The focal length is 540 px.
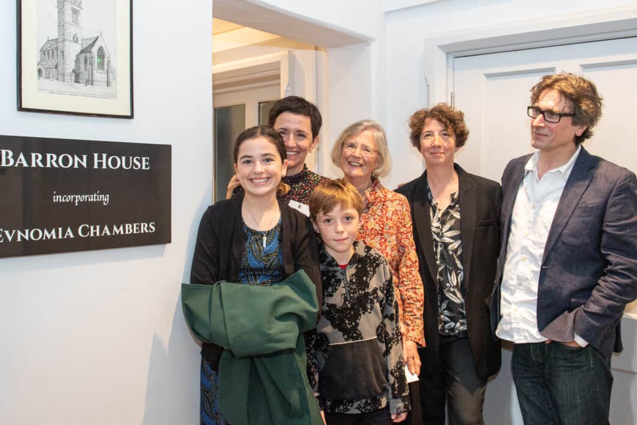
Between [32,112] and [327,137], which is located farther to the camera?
[327,137]

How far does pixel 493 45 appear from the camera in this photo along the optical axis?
234 cm

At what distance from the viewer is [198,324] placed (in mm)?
1476

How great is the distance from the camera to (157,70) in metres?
1.56

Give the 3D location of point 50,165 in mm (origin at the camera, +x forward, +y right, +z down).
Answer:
(1312, -668, -118)

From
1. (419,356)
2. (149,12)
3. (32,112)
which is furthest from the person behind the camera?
(419,356)

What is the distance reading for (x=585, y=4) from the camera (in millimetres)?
2067

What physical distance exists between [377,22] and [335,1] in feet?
1.11

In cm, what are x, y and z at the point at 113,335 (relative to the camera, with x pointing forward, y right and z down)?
(150, -57, 34)

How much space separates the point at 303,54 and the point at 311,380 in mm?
1769

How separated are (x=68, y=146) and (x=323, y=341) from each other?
0.90 m

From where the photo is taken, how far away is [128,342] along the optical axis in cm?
153

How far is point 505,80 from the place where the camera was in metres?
2.35

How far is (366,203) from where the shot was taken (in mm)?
1853

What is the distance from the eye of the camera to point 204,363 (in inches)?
64.9

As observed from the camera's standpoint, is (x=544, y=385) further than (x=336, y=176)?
No

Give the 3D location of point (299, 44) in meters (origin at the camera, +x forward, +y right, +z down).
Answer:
(2.86, -0.10, -0.89)

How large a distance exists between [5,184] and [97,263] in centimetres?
33

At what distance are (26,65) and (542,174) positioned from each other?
5.02 ft

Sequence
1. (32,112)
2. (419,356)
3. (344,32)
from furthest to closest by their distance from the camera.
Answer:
(344,32) > (419,356) > (32,112)

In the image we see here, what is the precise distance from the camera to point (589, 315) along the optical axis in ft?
5.24

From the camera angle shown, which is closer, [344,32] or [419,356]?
[419,356]

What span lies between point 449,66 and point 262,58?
1050 mm
